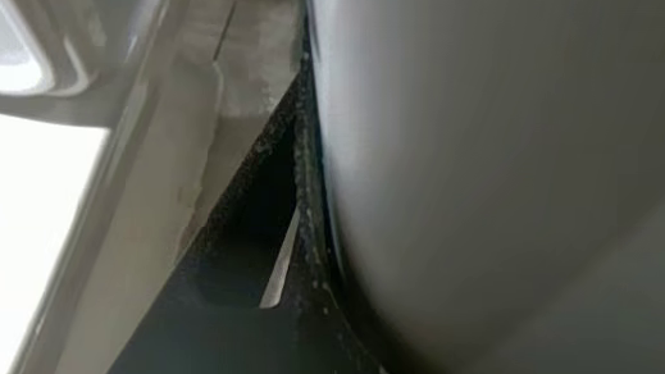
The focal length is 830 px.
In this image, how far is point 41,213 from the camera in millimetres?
329

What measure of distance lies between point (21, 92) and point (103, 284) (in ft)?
0.362

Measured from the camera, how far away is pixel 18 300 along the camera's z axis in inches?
12.70

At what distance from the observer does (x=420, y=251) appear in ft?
0.219

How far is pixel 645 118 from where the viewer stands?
0.048 metres

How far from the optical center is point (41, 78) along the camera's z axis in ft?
0.964

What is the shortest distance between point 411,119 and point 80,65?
259mm

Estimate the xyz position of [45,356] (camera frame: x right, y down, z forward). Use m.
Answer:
(-0.108, 0.064, 0.339)

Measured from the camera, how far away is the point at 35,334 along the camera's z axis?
326 mm

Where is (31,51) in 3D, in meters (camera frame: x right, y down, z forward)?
(-0.096, -0.044, 0.280)

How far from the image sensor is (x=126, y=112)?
0.344m

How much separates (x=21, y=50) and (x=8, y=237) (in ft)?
0.258

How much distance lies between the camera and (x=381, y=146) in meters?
0.061

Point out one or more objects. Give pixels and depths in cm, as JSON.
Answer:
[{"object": "white bottle", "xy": [660, 36], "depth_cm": 4.3}]

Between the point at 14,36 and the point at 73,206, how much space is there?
0.079 meters
